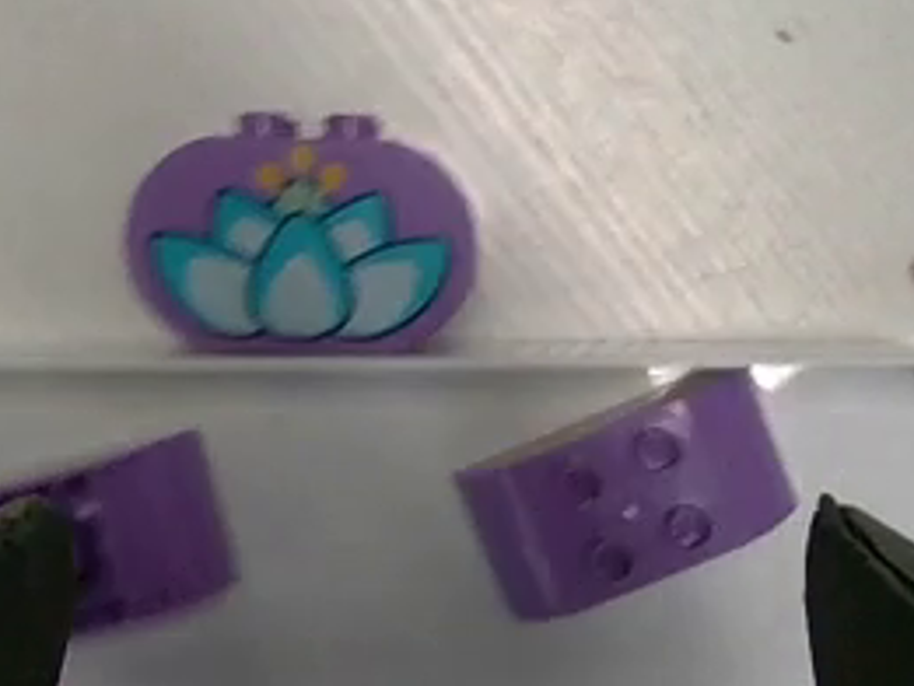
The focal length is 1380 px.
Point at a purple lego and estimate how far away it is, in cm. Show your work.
Position in the image: (621, 502)
Edge pixels: (486, 558), (773, 436)
Size in pixels = √((773 - 486)² + (558 - 436)²) = 312 px
True size ≈ 6.1 cm
Depth = focal length · true size / size in pixels = 1380 · 6.1 / 312 = 27.0 cm
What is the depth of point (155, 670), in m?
0.28
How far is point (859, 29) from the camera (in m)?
0.27
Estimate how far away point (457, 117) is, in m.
0.27
